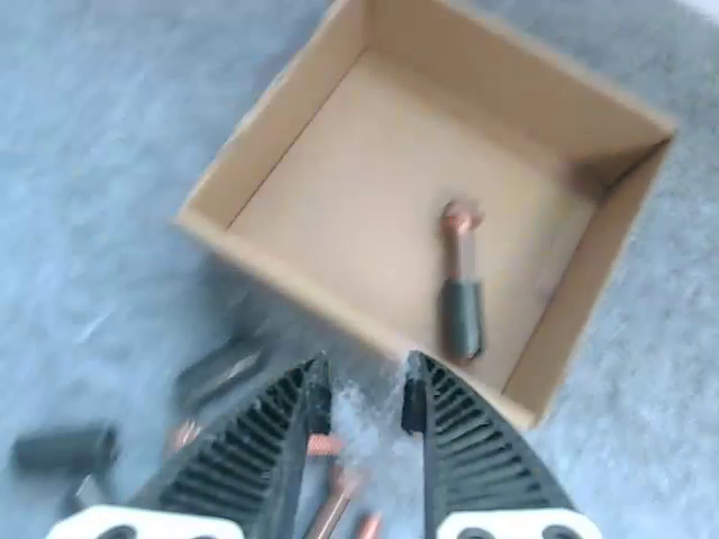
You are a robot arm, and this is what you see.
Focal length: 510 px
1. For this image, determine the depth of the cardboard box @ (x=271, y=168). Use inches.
Maybe 9.7 inches.
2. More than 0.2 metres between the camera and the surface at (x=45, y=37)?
yes
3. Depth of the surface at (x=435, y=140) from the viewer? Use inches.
The depth is 10.4 inches.
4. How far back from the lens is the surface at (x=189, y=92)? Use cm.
I'd say 26.1 centimetres.
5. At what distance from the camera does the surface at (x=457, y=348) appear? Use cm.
22.2 centimetres from the camera.
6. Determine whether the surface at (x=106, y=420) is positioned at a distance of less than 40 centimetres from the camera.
yes
